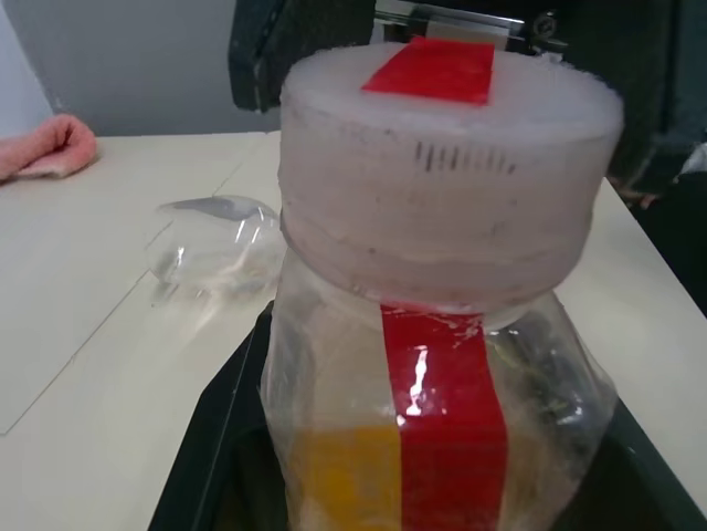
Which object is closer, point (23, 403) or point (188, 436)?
point (188, 436)

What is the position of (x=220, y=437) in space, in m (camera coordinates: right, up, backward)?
(-0.018, -0.023, -0.059)

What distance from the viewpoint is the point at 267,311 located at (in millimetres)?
72

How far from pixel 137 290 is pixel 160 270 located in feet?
0.106

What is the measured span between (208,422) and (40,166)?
0.632 m

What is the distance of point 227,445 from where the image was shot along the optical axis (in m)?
0.058

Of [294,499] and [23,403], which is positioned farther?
[23,403]

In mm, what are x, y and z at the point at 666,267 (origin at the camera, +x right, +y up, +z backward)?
(233, 0, -319)

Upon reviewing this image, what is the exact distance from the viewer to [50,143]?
22.07 inches

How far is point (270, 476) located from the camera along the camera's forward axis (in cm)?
6.2

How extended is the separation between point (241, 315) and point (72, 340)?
118 mm

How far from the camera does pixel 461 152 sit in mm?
58

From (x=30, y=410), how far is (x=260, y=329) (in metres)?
0.262

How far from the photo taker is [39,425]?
241 mm

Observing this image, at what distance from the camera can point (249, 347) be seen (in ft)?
0.227

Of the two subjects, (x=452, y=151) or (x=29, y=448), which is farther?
(x=29, y=448)

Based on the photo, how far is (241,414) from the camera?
2.40 inches
